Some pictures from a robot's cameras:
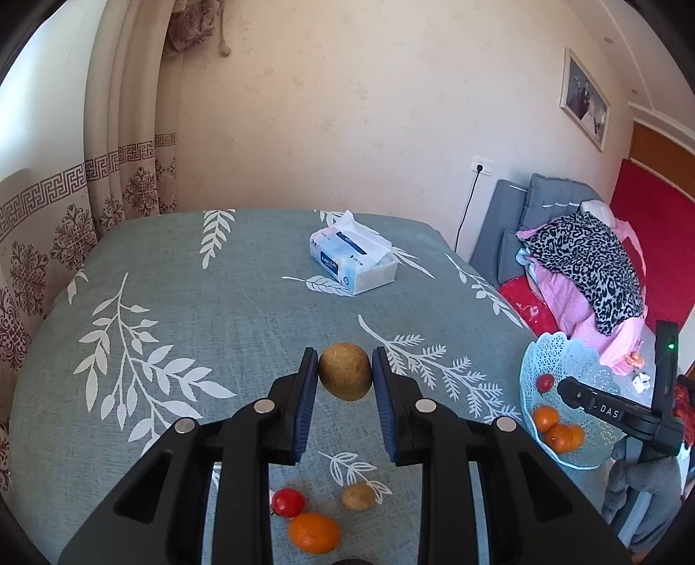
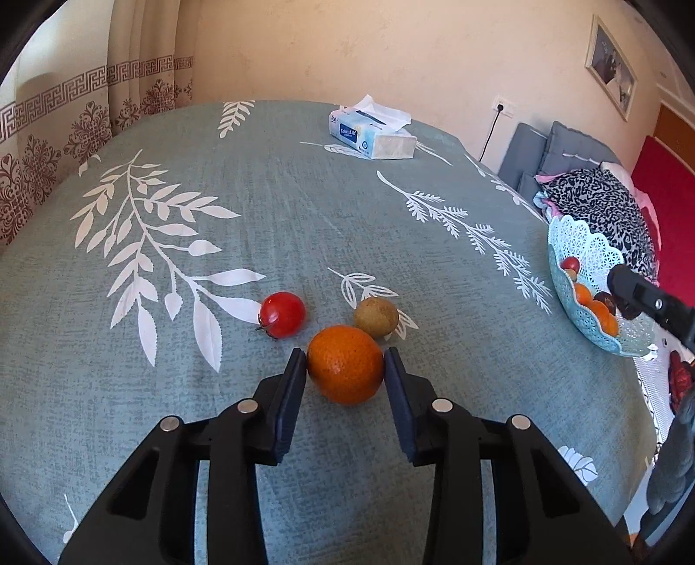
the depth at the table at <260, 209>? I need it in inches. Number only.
9.4
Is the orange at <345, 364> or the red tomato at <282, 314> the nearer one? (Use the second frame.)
orange
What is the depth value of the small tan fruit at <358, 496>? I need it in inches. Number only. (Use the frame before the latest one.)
6.6
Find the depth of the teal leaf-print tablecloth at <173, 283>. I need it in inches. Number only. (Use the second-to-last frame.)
13.5
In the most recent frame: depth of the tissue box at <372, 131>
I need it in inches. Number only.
13.2
